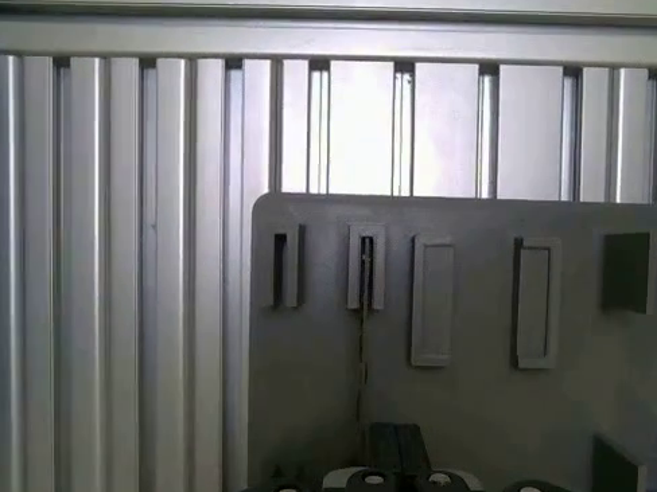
In this image, which is closer: the plate at [504, 407] or the surface at [636, 461]? Answer: surface at [636, 461]
Please tell me the depth of the surface at [256, 413] as seen from the camera. Use cm. Leave out the unit. Answer: 24.0
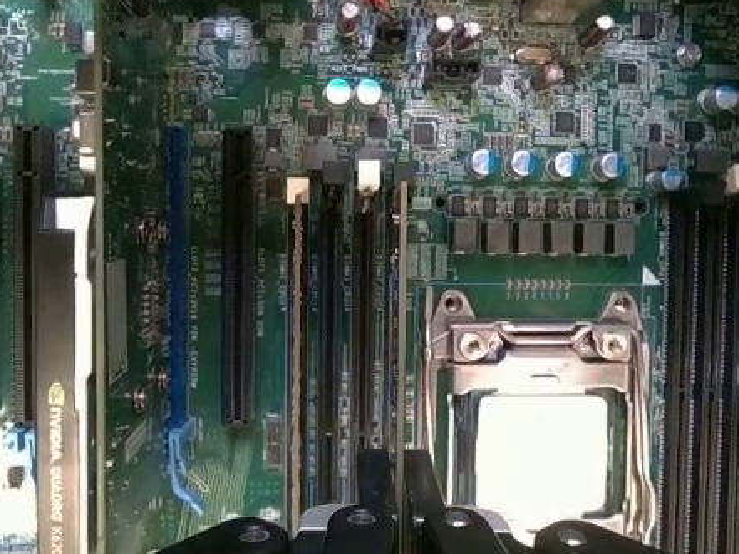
Please tell me the depth of the latch at [299, 189] as seen from the camera. Use cm. Leave out the unit. Answer: 18.6
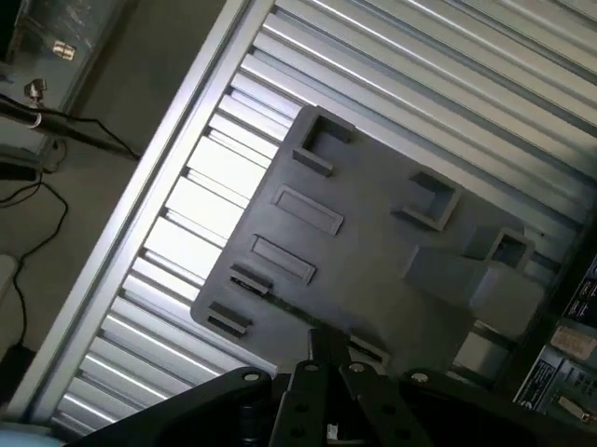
Please tell me the depth of the flat grey plastic fixture plate at [373, 270] as seen from the camera. Use cm. Leave out the unit. Answer: 30.7
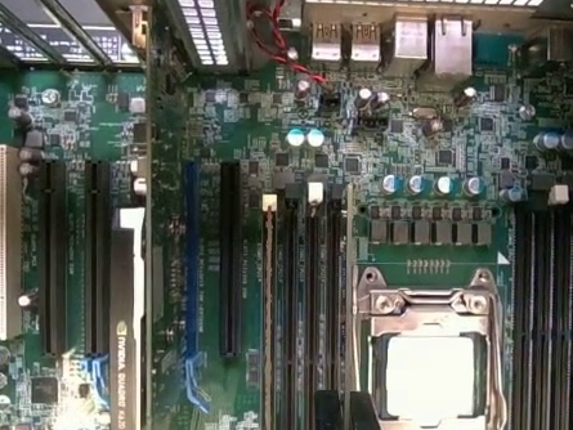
Please tell me the depth of the CPU socket at [428, 367] as seen from the camera. Use cm. Leave out the unit. Answer: 23.5
